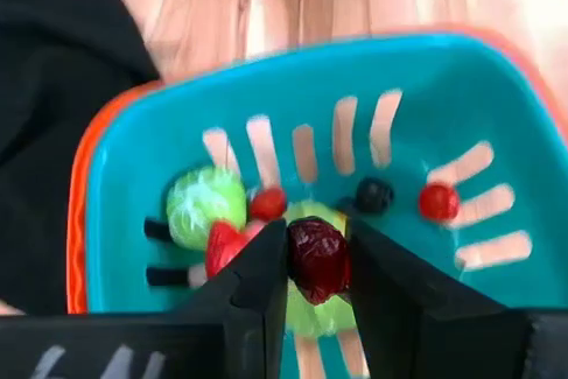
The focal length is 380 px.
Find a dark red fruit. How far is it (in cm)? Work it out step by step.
Pixel: (317, 245)
Edges: (318, 218), (318, 303)
Span in pixels = 303 − 218 = 85 px
True span ≈ 2.2 cm
Depth = focal length × true span / span in pixels = 380 × 2.2 / 85 = 9.8 cm
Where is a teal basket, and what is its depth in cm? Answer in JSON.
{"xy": [472, 134], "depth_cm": 22.1}
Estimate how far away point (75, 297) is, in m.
0.164
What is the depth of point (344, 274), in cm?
9.6
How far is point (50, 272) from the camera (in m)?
0.243
